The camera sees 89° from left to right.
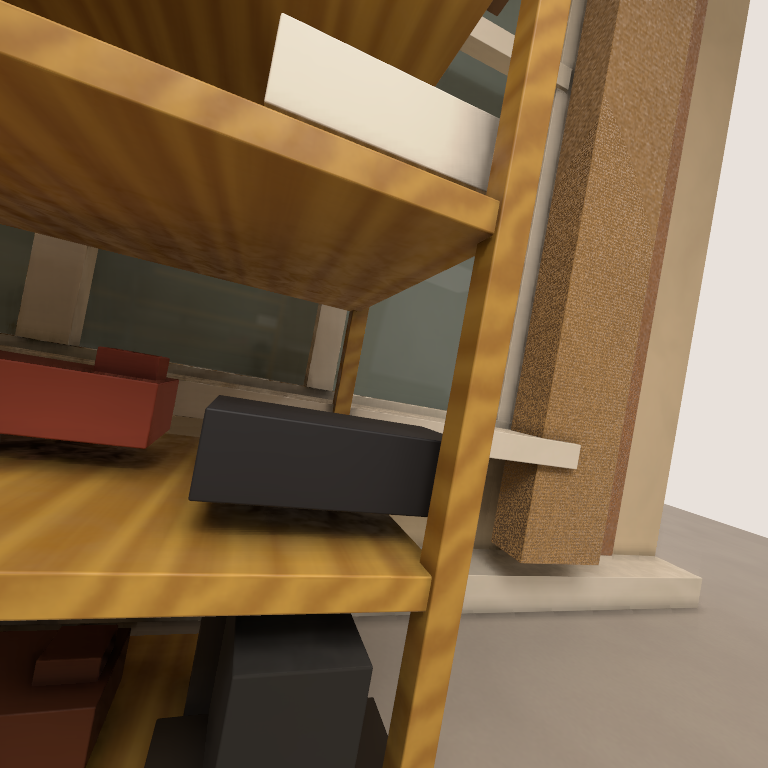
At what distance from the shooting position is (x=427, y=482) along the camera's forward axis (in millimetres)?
346

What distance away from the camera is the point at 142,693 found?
53.8 cm

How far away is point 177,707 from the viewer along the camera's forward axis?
0.526 meters

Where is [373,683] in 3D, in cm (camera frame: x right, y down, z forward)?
(-1.9, 54.0, 69.7)

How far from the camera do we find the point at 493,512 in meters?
1.191

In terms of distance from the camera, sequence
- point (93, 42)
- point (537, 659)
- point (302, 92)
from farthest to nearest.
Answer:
point (537, 659)
point (302, 92)
point (93, 42)

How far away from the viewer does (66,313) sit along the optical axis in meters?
0.707

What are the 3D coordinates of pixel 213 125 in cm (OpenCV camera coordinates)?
(-10.4, -15.8, 23.6)

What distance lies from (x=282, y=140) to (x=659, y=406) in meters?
1.597

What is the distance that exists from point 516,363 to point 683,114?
87.1 cm

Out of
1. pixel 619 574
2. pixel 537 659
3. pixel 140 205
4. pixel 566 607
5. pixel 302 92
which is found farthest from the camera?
pixel 619 574

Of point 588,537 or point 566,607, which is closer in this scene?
point 588,537

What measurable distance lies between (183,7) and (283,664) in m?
0.740

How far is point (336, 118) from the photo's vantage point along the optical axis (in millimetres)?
305

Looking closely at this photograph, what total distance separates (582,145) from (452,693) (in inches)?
49.12

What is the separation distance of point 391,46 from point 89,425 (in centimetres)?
57.5

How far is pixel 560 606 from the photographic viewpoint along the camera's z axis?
3.572ft

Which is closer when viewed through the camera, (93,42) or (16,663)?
(93,42)

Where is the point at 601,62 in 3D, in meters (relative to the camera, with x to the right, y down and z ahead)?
(0.538, -0.795, 0.955)

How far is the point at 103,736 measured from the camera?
47.0 cm

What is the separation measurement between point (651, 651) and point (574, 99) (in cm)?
143.7

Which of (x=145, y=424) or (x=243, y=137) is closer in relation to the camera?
(x=243, y=137)

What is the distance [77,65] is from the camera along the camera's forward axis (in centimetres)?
21.3
